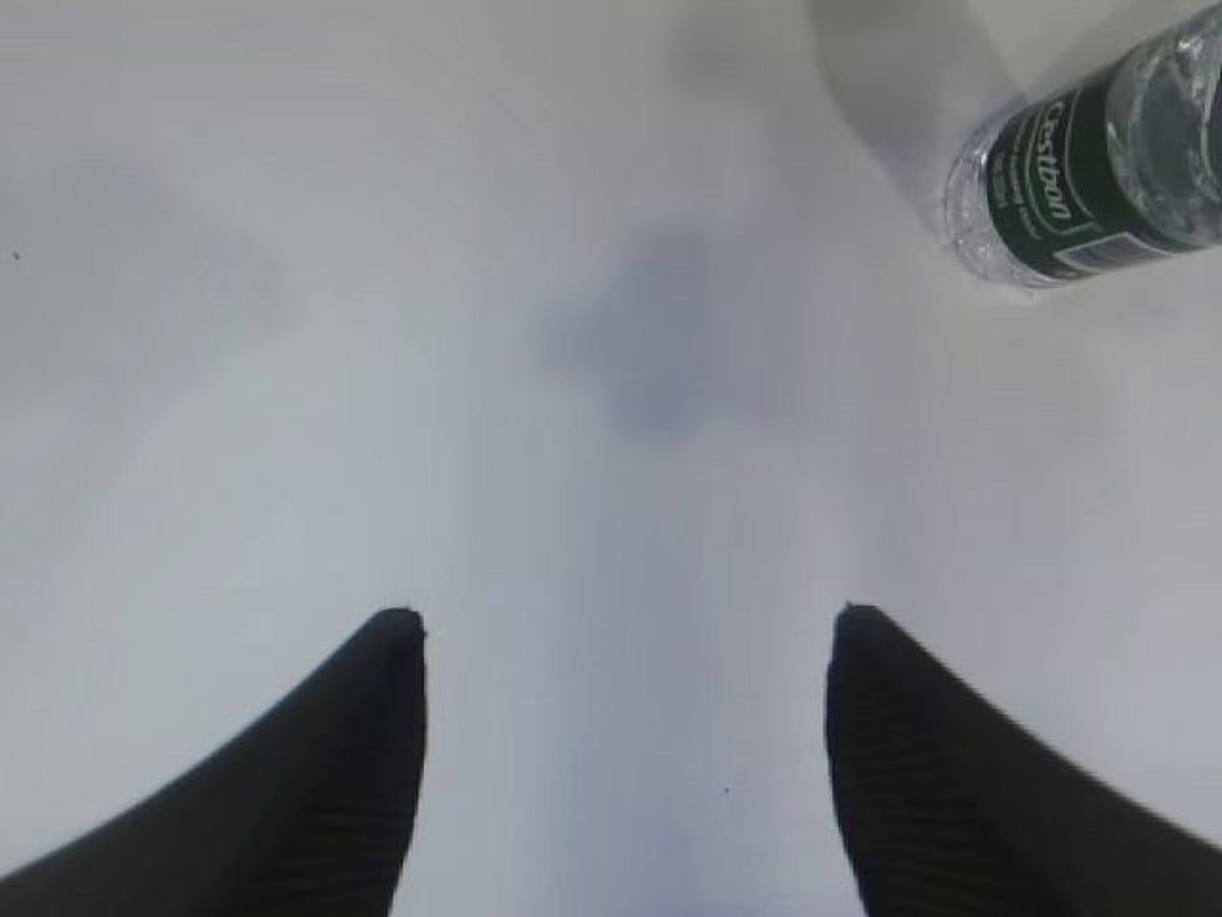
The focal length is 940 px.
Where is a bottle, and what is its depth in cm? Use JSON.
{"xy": [1079, 186], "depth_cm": 25.4}
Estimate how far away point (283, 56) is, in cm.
27.1
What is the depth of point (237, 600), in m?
0.266
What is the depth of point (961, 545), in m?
0.314
